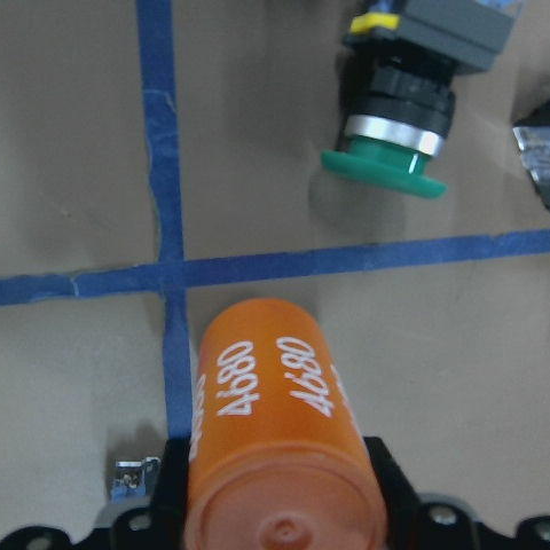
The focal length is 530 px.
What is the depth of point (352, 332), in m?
0.203
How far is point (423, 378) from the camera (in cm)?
21.8
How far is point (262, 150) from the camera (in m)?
0.172
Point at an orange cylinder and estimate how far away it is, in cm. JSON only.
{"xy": [282, 480], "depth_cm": 11.9}
